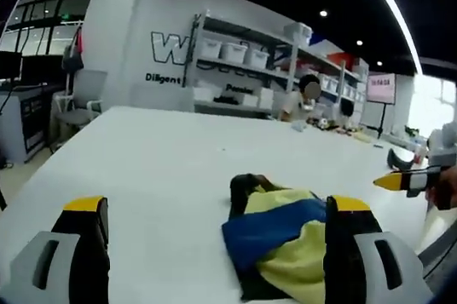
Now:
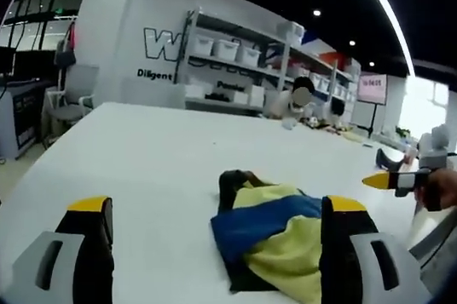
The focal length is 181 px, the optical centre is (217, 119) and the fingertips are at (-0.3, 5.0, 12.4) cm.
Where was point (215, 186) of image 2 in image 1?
[226, 191]
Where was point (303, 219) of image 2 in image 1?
[318, 224]
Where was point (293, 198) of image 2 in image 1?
[307, 202]
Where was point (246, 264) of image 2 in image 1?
[259, 271]
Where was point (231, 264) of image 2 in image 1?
[243, 272]
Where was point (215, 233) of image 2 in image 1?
[226, 240]
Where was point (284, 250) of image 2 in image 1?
[298, 257]
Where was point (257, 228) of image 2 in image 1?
[271, 234]
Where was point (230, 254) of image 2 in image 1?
[242, 261]
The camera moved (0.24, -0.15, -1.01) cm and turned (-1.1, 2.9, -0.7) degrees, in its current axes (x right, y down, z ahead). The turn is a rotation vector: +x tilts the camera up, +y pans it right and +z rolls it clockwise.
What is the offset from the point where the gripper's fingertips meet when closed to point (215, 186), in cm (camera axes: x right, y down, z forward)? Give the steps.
Match in image 1: (226, 191)
Lens distortion: small
With the camera's turn undone = (226, 191) rotated by (1.1, -2.9, 0.7) degrees = (216, 187)
Disparity in x = 216 - 215 = 1 px, too small to triangulate
Depth: about 35.2 cm
Right of the camera: about -0.4 cm
Down from the camera: about 13.8 cm
Offset = (right, down, depth) - fingertips = (-0.4, 13.8, 35.2) - (-0.3, 5.0, 12.4) = (-0.1, 8.8, 22.8) cm
Between the fingers? no
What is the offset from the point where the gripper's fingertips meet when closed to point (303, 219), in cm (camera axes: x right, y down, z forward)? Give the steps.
Match in image 1: (318, 224)
Lens distortion: too large to triangulate
Depth: about 18.5 cm
Right of the camera: about 11.0 cm
Down from the camera: about 12.7 cm
Offset = (right, down, depth) - fingertips = (11.0, 12.7, 18.5) - (-0.3, 5.0, 12.4) = (11.3, 7.7, 6.1) cm
Between the fingers? no
